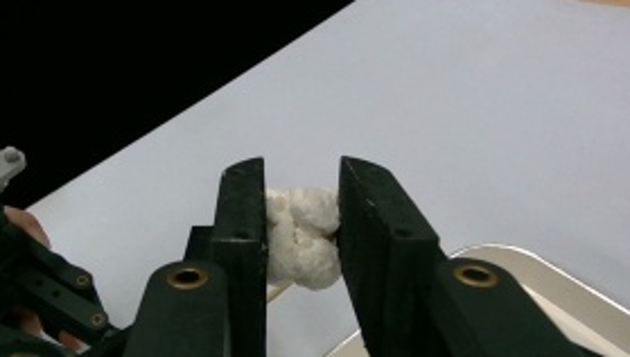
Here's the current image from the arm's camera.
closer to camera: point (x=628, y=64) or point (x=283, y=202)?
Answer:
point (x=283, y=202)
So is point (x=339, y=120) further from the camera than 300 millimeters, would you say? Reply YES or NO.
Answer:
YES
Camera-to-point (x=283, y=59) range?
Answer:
515 millimeters
